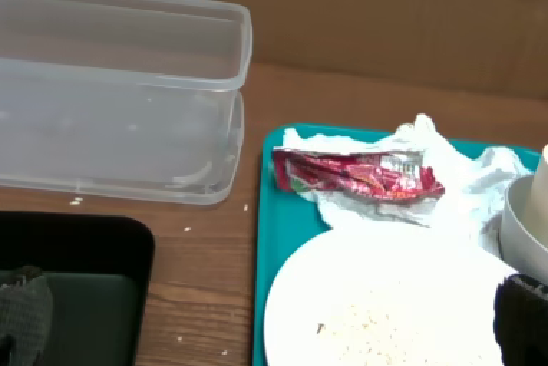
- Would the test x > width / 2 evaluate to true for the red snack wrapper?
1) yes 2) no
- 1
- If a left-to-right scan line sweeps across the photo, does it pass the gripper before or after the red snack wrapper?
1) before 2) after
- 1
